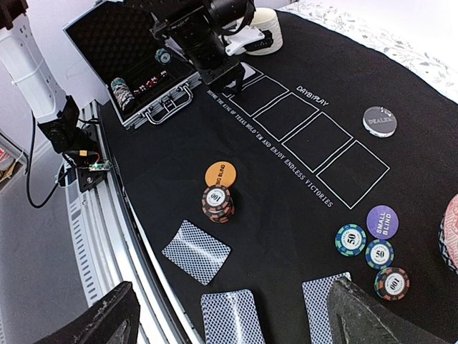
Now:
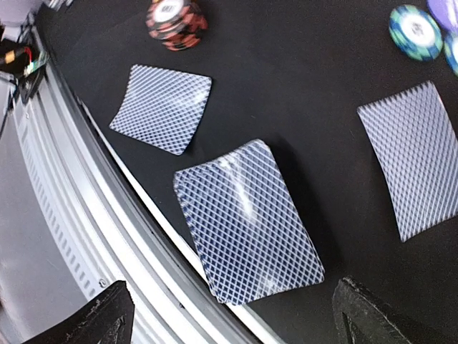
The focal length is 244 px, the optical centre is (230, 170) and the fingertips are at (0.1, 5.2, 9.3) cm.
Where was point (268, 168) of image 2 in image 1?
[250, 304]
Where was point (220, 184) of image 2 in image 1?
[225, 306]
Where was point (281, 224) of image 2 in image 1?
[252, 335]
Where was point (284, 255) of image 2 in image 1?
out of view
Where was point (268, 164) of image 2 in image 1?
[251, 302]
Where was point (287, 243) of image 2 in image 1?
out of view
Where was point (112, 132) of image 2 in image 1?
[163, 256]
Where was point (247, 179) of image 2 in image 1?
[239, 307]
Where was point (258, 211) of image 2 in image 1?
[243, 324]
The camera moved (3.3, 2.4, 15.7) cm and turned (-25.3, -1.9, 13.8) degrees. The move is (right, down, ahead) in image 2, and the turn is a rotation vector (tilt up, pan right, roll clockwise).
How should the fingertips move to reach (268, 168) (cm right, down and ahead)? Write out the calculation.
In image 1: (250, 304)
Lens distortion: too large to triangulate
Depth by eye ≈ 13.4 cm
Right of the camera = (x − centre x) × depth / focal length = (268 − 230) × 13.4 / 244 = 2.1 cm
Down from the camera = (y − centre y) × depth / focal length = (168 − 170) × 13.4 / 244 = -0.1 cm
Offset = (right, down, depth) − fingertips = (2.1, -0.1, 13.4) − (0.1, 5.2, 9.3) = (2.0, -5.3, 4.1) cm
Between the fingers? no
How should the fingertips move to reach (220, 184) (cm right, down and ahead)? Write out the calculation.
In image 1: (225, 306)
Lens distortion: too large to triangulate
Depth by eye ≈ 14.3 cm
Right of the camera = (x − centre x) × depth / focal length = (220 − 230) × 14.3 / 244 = -0.6 cm
Down from the camera = (y − centre y) × depth / focal length = (184 − 170) × 14.3 / 244 = 0.8 cm
Offset = (right, down, depth) − fingertips = (-0.6, 0.8, 14.3) − (0.1, 5.2, 9.3) = (-0.7, -4.4, 5.0) cm
Between the fingers? no
